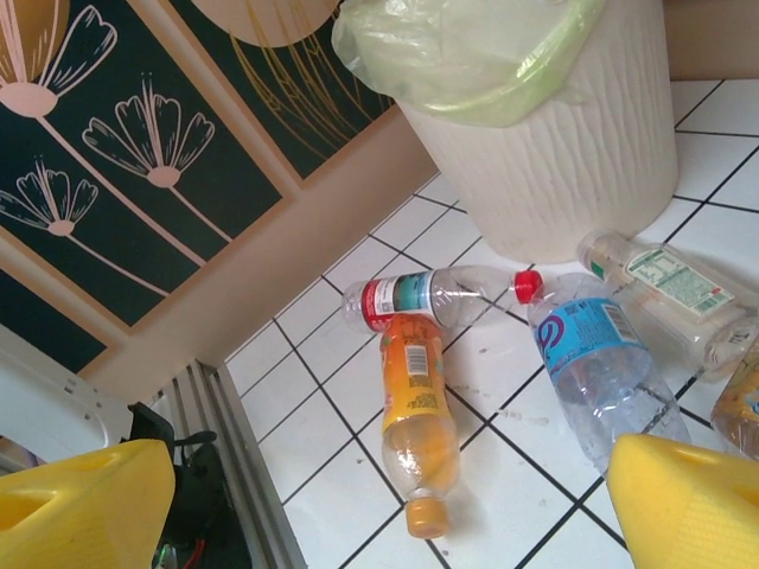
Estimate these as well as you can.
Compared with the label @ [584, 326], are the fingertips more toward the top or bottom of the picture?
bottom
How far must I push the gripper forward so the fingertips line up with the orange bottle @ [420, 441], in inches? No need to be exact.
roughly 8 in
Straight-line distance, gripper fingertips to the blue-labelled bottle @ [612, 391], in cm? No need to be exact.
roughly 26 cm
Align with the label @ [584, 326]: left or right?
right
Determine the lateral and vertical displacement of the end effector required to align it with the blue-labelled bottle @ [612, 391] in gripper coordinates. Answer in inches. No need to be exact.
right by 6 in and down by 5 in
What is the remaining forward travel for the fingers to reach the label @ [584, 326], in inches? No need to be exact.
roughly 9 in
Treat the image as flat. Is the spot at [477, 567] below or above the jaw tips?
below
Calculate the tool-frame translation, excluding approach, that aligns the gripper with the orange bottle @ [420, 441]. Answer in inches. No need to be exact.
right by 1 in and down by 8 in
